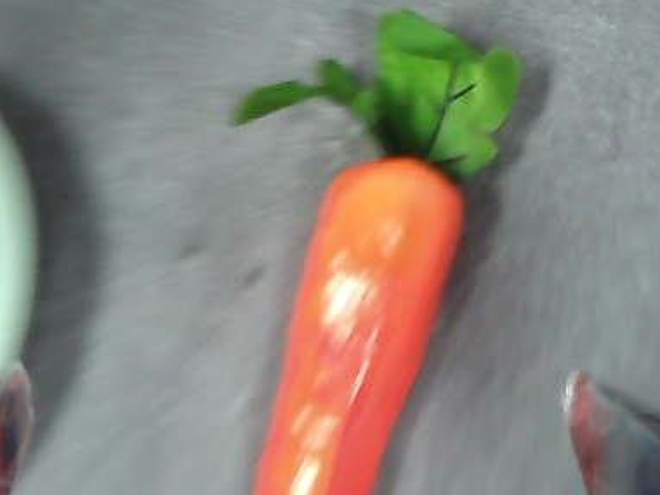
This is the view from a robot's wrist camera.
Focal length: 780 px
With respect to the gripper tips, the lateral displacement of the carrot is 0.020 metres to the right.
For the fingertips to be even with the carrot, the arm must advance 0.073 metres.
